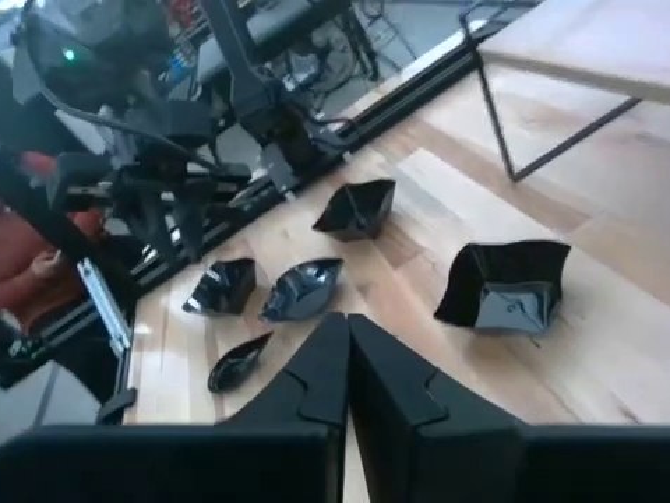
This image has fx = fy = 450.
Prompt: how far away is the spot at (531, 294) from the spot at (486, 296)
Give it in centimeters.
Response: About 3.4 cm

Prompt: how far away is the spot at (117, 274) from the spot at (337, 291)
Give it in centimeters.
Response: About 42.2 cm

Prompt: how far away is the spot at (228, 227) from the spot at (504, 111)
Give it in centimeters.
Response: About 44.5 cm

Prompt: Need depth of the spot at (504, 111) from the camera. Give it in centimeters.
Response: About 62.5 cm

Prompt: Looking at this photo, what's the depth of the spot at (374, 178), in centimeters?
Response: About 65.5 cm

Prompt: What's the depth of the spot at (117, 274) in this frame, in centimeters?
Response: About 72.6 cm

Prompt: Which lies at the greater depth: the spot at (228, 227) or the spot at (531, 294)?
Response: The spot at (228, 227)

